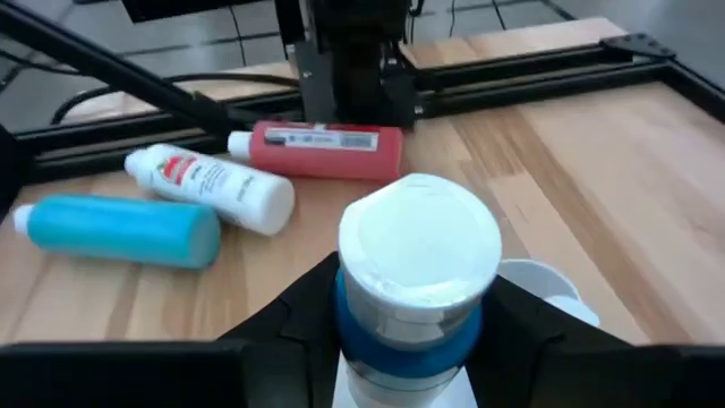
**Question:** Find a white cap. Give the pixel, then the depth in mm.
**Answer:** (418, 245), 67 millimeters

**Question:** the red tube, width
Give it in mm. Number only.
**Answer:** 47

**Question:** Point to a light blue tube.
**Answer:** (120, 227)

